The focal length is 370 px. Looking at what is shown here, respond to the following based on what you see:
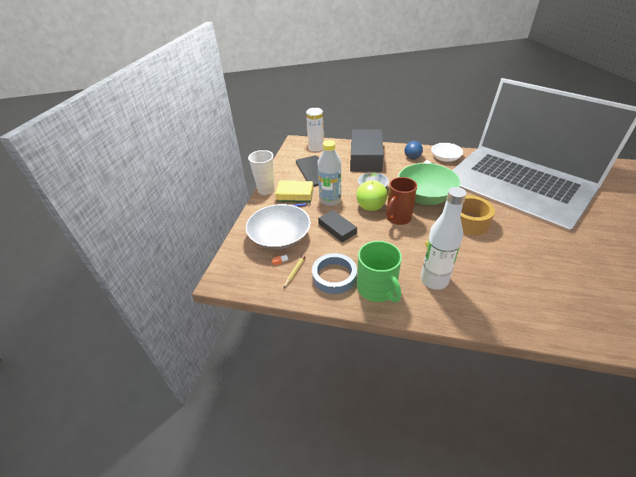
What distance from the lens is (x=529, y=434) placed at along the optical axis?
1.15 metres

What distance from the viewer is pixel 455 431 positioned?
45.73 inches

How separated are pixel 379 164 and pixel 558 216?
0.49m

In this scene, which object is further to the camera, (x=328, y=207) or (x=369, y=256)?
(x=328, y=207)

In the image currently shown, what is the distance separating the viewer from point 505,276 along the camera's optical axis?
794 mm

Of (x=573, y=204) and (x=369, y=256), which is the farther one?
(x=573, y=204)

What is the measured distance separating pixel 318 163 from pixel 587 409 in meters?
1.18

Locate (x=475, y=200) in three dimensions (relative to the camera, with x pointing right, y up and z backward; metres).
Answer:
(0.398, 0.097, -0.923)

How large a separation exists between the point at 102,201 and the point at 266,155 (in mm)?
425

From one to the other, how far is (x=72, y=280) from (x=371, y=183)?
1.53m

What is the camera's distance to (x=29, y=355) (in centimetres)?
142.5

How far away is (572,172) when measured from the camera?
1.02 meters

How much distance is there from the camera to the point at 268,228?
938 mm

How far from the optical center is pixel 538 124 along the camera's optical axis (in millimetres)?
1032

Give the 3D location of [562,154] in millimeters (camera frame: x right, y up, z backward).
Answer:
(684, 234, -1022)

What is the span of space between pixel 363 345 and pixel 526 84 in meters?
1.00

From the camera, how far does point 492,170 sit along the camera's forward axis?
1.07 m

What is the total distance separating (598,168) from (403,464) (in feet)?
3.29

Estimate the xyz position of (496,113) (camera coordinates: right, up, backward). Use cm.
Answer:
(53.4, 37.6, -109.6)

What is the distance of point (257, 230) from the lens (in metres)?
0.92
